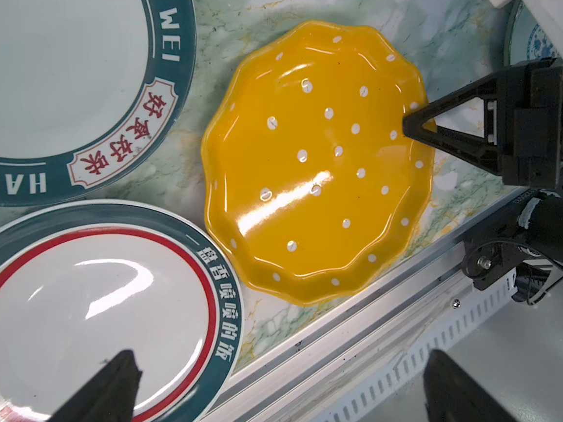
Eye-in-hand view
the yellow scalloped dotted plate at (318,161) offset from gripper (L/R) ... Right: 3.4cm.
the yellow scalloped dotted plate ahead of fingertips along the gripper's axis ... 17.5cm.
